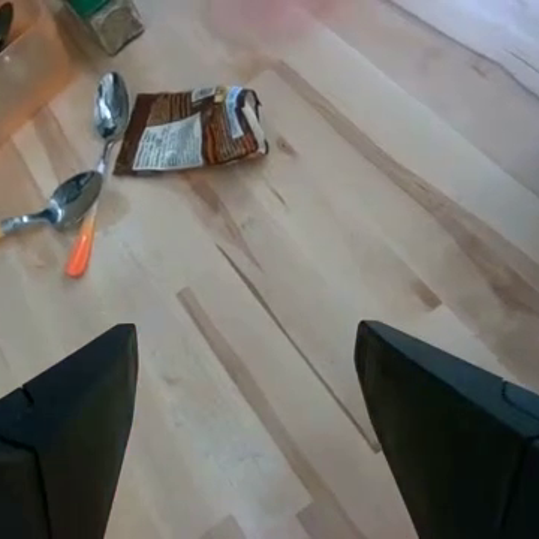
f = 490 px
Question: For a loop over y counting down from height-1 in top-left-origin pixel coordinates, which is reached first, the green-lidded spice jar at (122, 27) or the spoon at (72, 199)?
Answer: the spoon

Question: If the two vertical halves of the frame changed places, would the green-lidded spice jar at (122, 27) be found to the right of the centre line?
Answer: yes

